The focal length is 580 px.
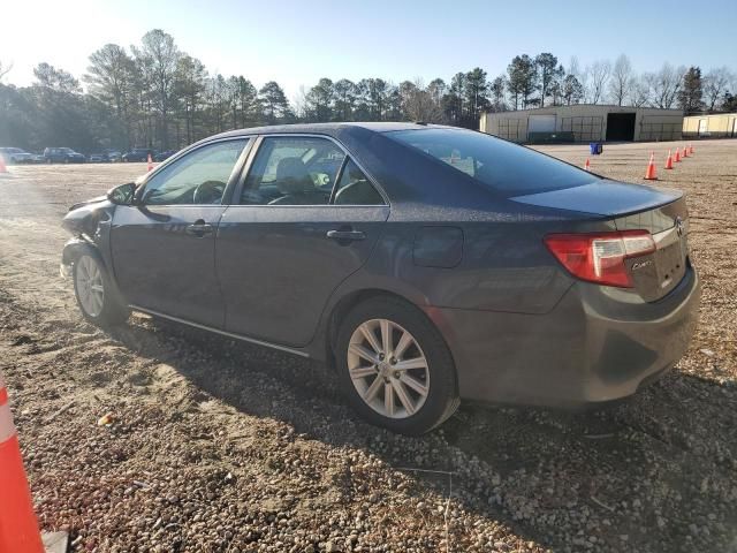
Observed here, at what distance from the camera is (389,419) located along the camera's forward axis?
314 cm

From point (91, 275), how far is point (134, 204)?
2.87 ft

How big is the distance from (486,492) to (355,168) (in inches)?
72.0

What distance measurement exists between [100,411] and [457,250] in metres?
2.37

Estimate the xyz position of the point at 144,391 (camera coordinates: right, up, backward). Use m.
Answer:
(-1.46, -0.75, -3.77)

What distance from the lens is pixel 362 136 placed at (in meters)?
3.35

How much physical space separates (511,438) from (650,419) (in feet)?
2.59

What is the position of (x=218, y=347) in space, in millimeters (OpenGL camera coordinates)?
(-1168, -551, -4492)

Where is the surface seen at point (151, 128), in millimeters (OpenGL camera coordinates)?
(-28505, 19432, -75875)

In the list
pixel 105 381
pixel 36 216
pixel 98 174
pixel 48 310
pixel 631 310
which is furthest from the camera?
pixel 98 174

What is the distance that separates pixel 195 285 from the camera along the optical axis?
13.2ft

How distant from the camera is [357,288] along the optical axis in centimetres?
308

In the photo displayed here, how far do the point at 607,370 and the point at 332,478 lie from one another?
4.50 ft

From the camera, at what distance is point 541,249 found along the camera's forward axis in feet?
8.30

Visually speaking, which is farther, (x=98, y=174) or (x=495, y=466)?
(x=98, y=174)

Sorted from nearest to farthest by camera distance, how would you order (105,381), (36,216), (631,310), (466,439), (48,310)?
1. (631,310)
2. (466,439)
3. (105,381)
4. (48,310)
5. (36,216)

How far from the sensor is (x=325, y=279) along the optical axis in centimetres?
323

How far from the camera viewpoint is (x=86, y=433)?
3.25 m

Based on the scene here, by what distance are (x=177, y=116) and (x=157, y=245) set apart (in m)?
75.9

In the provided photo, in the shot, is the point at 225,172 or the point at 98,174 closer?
the point at 225,172

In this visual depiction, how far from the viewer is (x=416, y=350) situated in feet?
9.80

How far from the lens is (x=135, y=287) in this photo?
4.55 meters
